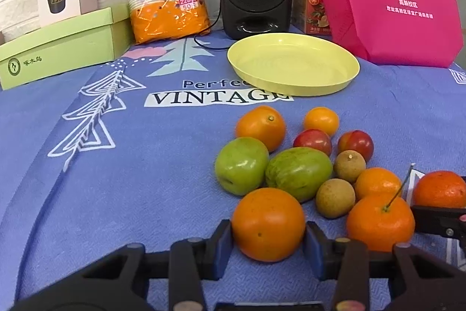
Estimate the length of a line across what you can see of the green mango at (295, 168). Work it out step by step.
True size ≈ 3.8 cm
Endpoints: (273, 157), (322, 182)
Size in pixels = √((322 − 273)² + (182 − 157)²) = 55 px
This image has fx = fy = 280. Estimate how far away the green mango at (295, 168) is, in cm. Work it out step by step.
Distance = focal length × true size / size in pixels = 280 × 3.8 / 55 = 19.3 cm
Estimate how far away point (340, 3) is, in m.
0.379
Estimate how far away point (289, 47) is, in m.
0.426
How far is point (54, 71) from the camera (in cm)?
36.6
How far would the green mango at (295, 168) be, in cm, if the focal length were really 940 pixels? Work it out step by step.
Distance = focal length × true size / size in pixels = 940 × 3.8 / 55 = 64.9 cm
